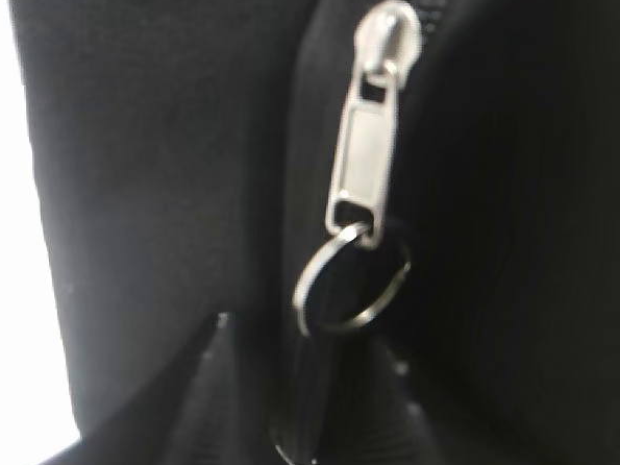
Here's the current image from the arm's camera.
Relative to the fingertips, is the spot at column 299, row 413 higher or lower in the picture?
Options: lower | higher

lower

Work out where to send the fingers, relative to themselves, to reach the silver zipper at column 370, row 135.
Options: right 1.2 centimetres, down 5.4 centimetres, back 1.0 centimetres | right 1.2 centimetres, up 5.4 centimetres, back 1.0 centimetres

right 1.2 centimetres, up 5.4 centimetres, back 1.0 centimetres

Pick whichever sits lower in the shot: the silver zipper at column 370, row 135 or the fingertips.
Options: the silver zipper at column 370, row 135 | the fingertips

the fingertips

